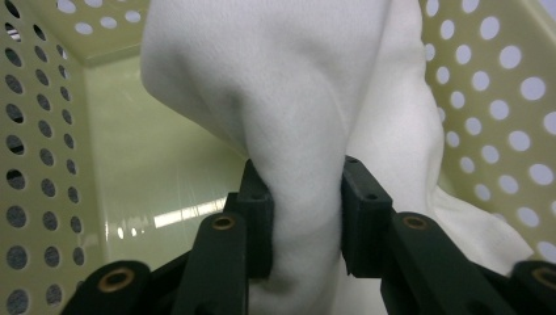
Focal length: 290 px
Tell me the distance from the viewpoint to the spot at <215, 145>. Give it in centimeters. It's about 16.9 centimeters away.
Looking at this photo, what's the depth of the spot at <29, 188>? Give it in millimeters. Somewhere near 114 millimeters.
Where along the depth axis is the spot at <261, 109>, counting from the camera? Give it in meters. Roughly 0.073 meters from the viewpoint.
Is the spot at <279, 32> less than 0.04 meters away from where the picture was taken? nope
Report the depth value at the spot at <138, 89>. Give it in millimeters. About 181 millimeters.
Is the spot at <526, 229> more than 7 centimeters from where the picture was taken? yep
